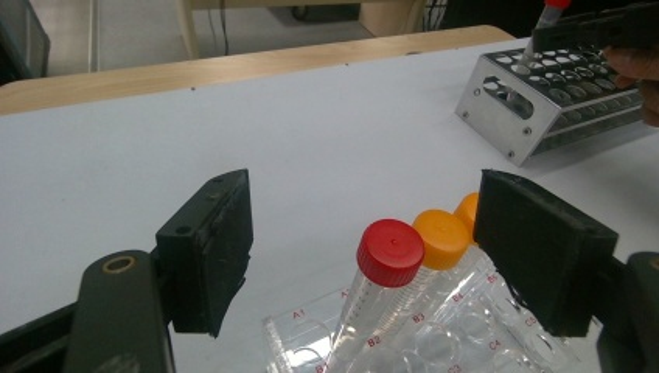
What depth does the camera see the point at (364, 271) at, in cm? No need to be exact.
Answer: It's roughly 11 centimetres from the lens.
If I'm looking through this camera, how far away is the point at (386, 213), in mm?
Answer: That's 284 millimetres.
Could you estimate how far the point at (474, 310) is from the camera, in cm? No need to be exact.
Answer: The point at (474, 310) sits about 16 centimetres away.
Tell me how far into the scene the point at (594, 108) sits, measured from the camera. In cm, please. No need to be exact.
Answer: That's 34 centimetres.
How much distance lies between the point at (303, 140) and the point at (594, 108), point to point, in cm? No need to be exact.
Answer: Around 29 centimetres, point to point.
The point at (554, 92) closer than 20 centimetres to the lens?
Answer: nope
